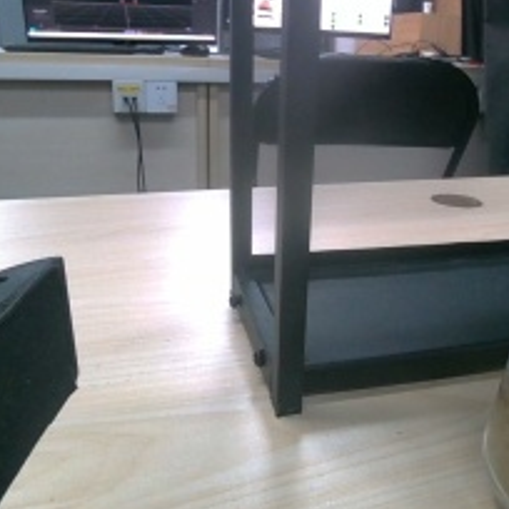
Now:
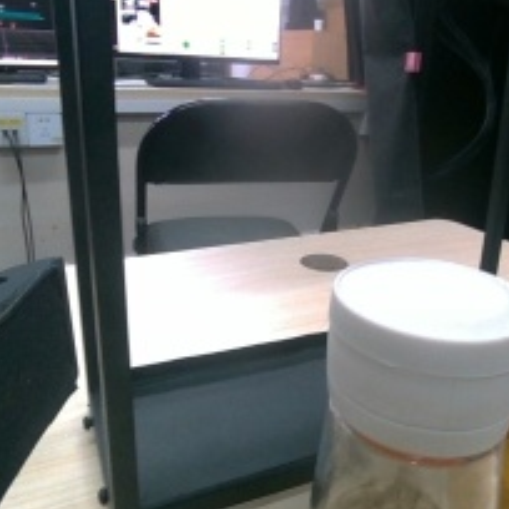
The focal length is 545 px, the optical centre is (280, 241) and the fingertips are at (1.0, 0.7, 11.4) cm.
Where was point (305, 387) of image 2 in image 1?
[460, 288]
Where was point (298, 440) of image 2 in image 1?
[460, 328]
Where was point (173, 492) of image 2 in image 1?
[335, 358]
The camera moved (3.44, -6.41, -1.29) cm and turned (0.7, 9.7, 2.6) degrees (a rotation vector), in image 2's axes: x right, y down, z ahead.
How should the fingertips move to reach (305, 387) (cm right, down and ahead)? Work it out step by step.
In image 1: (460, 288)
Lens distortion: small
Corrected for the turn = (460, 288) rotated by (-0.7, -9.7, -2.6) degrees = (364, 287)
Disparity in y = 287 − 387 = -100 px
Pixels from centre = 287 − 241 = 46 px
Depth = (focal length × move down − pixels from centre × move ahead) / disparity = (545 × (-6.41) − 46 × (-1.29)) / (-100) = (-3493.45 − (-59.34)) / (-100) = -3434.11 / (-100) = 34.3 cm
Right of the camera = (x − centre x) × depth / focal length = (305 − 280) × 34.3 / 545 = 1.6 cm
Down from the camera = (y − centre y) × depth / focal length = (387 − 241) × 34.3 / 545 = 9.2 cm
From the fingertips = (right, down, depth) − fingertips = (1.6, 9.2, 34.3) − (1.0, 0.7, 11.4) = (0.6, 8.5, 22.9) cm
Between the fingers? no
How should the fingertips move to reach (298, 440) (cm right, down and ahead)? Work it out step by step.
In image 1: (460, 328)
Lens distortion: small
Corrected for the turn = (460, 328) rotated by (-0.7, -9.7, -2.6) degrees = (366, 325)
Disparity in y = 325 − 440 = -115 px
Pixels from centre = 325 − 241 = 84 px
Depth = (focal length × move down − pixels from centre × move ahead) / disparity = (545 × (-6.41) − 84 × (-1.29)) / (-115) = (-3493.45 − (-108.36)) / (-115) = -3385.09 / (-115) = 29.4 cm
Right of the camera = (x − centre x) × depth / focal length = (298 − 280) × 29.4 / 545 = 1.0 cm
Down from the camera = (y − centre y) × depth / focal length = (440 − 241) × 29.4 / 545 = 10.7 cm
From the fingertips = (right, down, depth) − fingertips = (1.0, 10.7, 29.4) − (1.0, 0.7, 11.4) = (0.0, 10.0, 18.0) cm
Between the fingers? no
